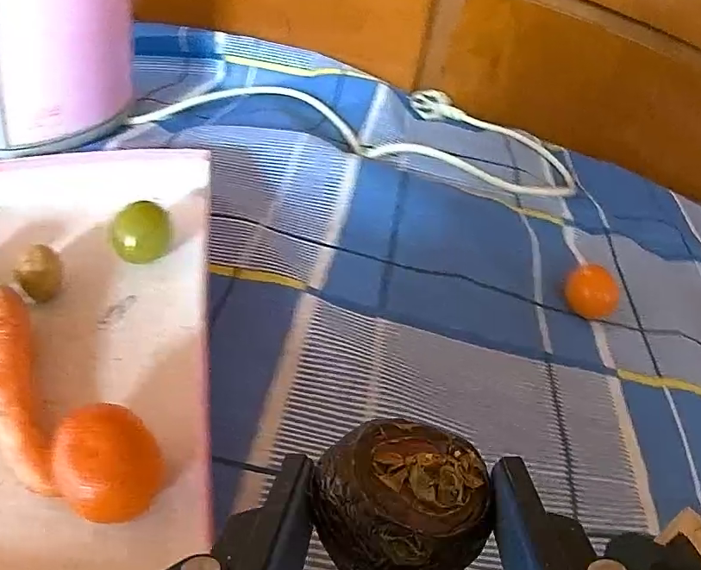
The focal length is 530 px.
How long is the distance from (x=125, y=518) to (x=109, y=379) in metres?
0.073

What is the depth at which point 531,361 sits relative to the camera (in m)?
0.266

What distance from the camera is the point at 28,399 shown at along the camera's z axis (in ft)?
0.550

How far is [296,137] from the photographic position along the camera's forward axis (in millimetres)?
371

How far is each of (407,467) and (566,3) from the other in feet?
1.639

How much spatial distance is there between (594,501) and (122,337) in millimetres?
220

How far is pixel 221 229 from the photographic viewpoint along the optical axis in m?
0.297

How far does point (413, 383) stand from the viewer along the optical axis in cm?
23.6

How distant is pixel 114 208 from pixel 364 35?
1.033 ft

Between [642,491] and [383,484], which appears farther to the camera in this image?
[642,491]

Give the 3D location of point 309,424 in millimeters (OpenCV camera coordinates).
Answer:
(-17, 56, 209)

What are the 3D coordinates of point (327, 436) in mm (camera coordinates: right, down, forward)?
(-10, 60, 206)

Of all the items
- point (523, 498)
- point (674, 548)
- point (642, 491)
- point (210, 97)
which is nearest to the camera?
point (523, 498)

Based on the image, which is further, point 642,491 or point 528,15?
point 528,15

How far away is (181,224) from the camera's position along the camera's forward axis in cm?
28.8

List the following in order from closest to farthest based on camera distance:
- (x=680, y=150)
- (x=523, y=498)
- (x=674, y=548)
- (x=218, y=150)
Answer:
(x=523, y=498) < (x=674, y=548) < (x=218, y=150) < (x=680, y=150)

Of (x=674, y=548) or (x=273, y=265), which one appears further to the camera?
(x=273, y=265)

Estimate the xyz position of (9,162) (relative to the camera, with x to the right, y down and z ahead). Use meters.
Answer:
(-0.217, -0.081, 0.280)

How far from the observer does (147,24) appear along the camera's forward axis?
0.470 m

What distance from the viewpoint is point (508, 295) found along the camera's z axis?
0.306 metres

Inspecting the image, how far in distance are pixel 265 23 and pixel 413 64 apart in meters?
0.155

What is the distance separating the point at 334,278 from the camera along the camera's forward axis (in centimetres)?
28.7

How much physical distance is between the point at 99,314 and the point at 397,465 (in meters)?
0.182
